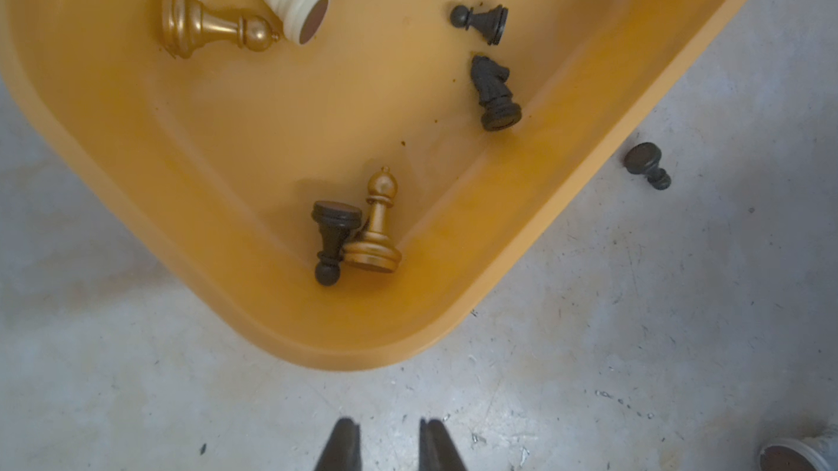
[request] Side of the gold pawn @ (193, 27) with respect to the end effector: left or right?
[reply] left
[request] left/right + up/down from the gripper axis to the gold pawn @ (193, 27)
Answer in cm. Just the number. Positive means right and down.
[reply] [-6.9, -7.5]
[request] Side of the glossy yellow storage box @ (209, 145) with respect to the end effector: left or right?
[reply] left
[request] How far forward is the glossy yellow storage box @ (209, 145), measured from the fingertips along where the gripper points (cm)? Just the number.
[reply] 9.6
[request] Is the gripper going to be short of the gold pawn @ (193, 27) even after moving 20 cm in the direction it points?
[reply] nope
